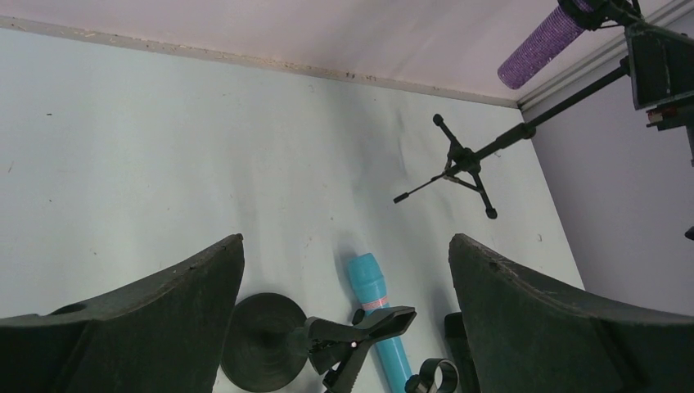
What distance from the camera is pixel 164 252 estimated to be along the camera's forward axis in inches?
15.72

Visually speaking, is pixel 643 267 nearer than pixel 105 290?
No

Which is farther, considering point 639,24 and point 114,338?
point 639,24

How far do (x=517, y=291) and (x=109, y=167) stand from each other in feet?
1.480

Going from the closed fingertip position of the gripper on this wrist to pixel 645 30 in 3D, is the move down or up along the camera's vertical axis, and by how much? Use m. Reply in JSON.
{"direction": "up", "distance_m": 0.167}

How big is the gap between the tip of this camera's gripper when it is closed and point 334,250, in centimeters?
35.8

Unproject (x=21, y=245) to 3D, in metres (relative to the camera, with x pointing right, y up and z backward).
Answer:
(-0.322, -0.047, -0.343)

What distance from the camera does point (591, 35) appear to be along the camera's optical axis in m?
0.699

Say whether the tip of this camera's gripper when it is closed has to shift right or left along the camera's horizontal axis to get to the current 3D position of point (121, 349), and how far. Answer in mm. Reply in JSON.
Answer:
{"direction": "left", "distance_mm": 43}

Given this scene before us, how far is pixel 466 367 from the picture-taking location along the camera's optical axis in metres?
0.508

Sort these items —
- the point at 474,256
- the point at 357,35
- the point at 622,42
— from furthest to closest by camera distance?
1. the point at 622,42
2. the point at 357,35
3. the point at 474,256

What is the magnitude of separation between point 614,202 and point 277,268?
74.0 cm

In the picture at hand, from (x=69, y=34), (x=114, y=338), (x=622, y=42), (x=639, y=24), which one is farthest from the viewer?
(x=622, y=42)

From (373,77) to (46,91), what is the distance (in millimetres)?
491

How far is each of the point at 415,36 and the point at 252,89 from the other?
28.7 centimetres

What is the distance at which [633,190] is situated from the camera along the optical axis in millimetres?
729

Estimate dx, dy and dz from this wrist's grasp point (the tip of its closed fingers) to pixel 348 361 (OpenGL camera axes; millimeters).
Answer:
(1, -89, -81)

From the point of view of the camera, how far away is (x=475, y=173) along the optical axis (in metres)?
0.513

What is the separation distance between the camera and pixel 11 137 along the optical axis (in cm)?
36.8

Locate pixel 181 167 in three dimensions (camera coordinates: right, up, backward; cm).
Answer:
(-21.1, 3.7, -44.0)

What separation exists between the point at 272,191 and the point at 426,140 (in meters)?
0.330

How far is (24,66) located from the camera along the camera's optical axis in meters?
0.396

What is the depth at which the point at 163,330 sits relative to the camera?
84 millimetres

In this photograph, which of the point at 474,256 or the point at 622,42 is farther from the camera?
the point at 622,42

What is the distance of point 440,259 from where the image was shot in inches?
23.24

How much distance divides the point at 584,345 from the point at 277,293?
415 millimetres

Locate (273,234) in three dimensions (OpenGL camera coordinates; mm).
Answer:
(-101, -50, -468)
